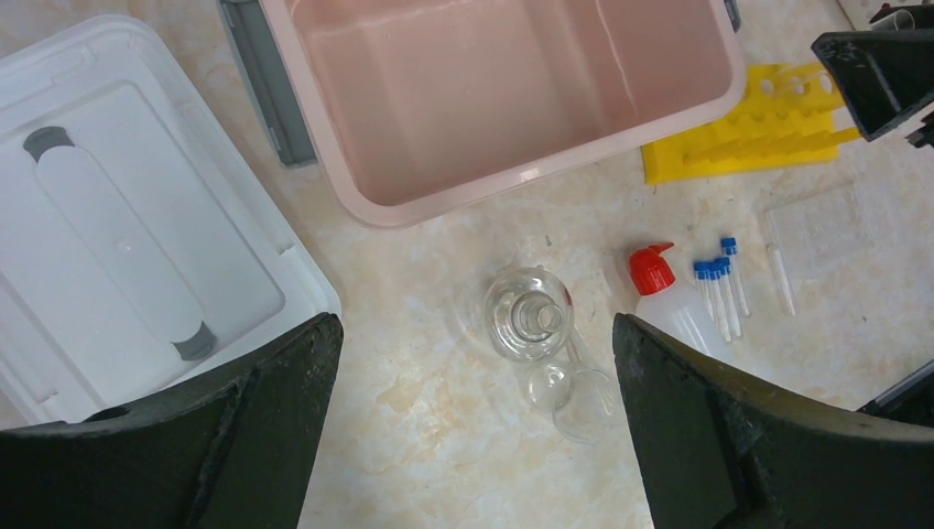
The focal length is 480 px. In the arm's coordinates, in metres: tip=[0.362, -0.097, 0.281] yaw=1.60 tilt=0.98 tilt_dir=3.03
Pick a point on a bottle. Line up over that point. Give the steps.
Bottle: pixel (672, 309)
Going straight down, the gripper lands at: (415, 316)
Gap right in the image ≈ 0.222 m
Gap up in the image ≈ 0.006 m
Image right, in the arm's axes = (cos(yaw), sin(yaw)) = (cos(1.60), sin(1.60)) = (-0.029, 1.000)
Image up, in the arm's axes = (-sin(yaw), cos(yaw)) = (-1.000, -0.029)
Move = gap right * image right + gap up * image up = 0.222 * (-0.029, 1.000) + 0.006 * (-1.000, -0.029) = (-0.012, 0.222) m
Target = tip + move = (0.362, -0.097) + (-0.012, 0.222) = (0.350, 0.125) m
Length of the move = sqrt((-0.012)^2 + 0.222^2) = 0.222 m
Lined up to begin with (within 0.02 m)? 0.222 >= 0.02, so no
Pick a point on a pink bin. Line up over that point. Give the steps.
Pink bin: pixel (468, 96)
Going straight down, the gripper lands at: (415, 316)
Gap right in the image ≈ 0.045 m
Gap up in the image ≈ 0.196 m
Image right, in the arm's axes = (cos(yaw), sin(yaw)) = (cos(1.60), sin(1.60)) = (-0.029, 1.000)
Image up, in the arm's axes = (-sin(yaw), cos(yaw)) = (-1.000, -0.029)
Move = gap right * image right + gap up * image up = 0.045 * (-0.029, 1.000) + 0.196 * (-1.000, -0.029) = (-0.197, 0.039) m
Target = tip + move = (0.362, -0.097) + (-0.197, 0.039) = (0.165, -0.058) m
Length of the move = sqrt((-0.197)^2 + 0.039^2) = 0.201 m
Lined up to begin with (within 0.02 m)? 0.201 >= 0.02, so no
